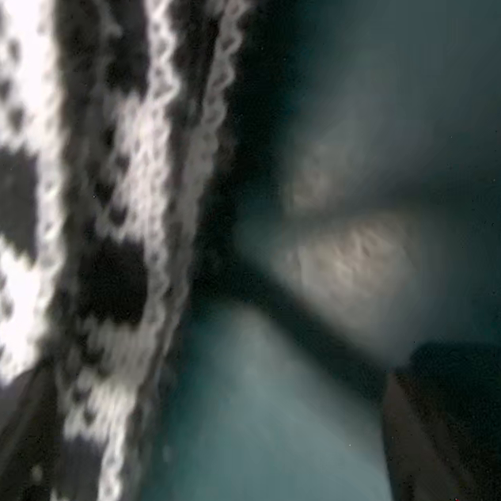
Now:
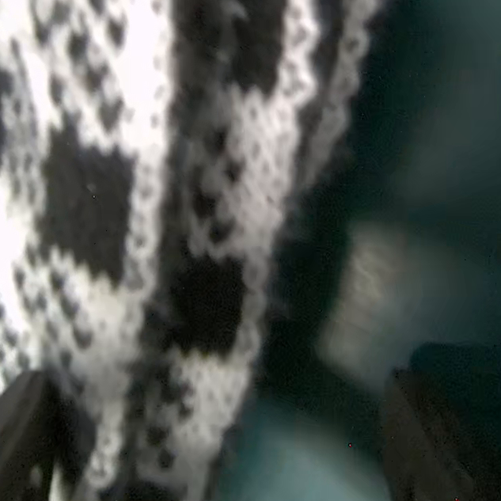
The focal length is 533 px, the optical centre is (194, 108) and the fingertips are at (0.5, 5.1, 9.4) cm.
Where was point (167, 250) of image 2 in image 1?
[72, 233]
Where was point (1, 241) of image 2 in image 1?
out of view
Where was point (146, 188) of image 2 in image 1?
[49, 181]
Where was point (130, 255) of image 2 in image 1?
[41, 238]
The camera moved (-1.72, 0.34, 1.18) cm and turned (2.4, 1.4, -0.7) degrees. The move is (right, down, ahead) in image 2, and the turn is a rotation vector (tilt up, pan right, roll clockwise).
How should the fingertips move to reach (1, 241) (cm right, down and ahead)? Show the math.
Same point in image 1: out of view, so can't triangulate
Depth by eye: about 9.9 cm
Right of the camera: about -3.6 cm
Down from the camera: about 2.3 cm
Offset = (right, down, depth) - fingertips = (-3.6, 2.3, 9.9) - (0.5, 5.1, 9.4) = (-4.1, -2.8, 0.5) cm
Between the fingers? no
